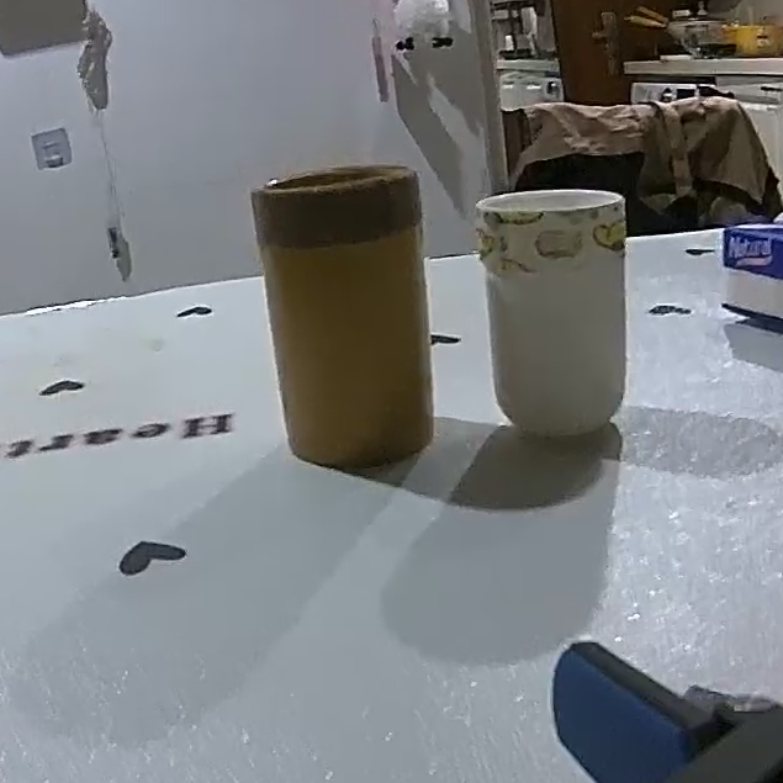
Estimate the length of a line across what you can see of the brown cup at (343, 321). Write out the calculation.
True size ~ 6.7 cm
Edges: (270, 328), (428, 313)
Apparent size = sqrt((428 - 270)**2 + (328 - 313)**2) = 159 px
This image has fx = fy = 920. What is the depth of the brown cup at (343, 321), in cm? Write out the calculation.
Distance = focal length * true size / apparent size = 920 * 6.7 / 159 = 38.8 cm
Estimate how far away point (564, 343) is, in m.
0.363
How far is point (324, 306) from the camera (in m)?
0.368
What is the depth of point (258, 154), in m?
1.317
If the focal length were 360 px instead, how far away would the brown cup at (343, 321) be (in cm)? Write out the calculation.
Distance = focal length * true size / apparent size = 360 * 6.7 / 159 = 15.2 cm
